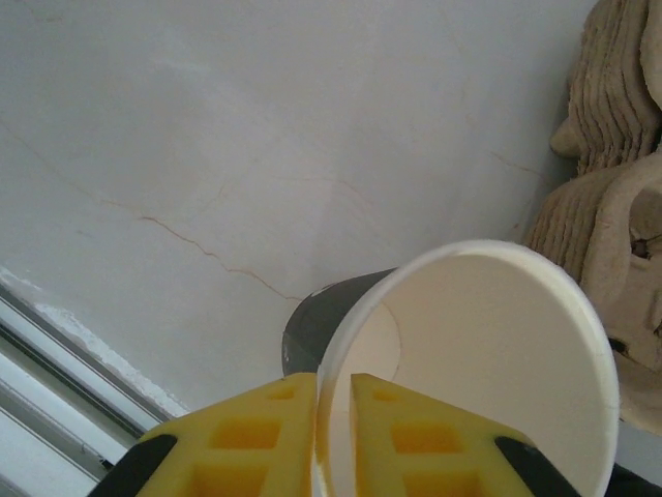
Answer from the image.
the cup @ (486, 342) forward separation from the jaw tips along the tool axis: 0.041 meters
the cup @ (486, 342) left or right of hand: right
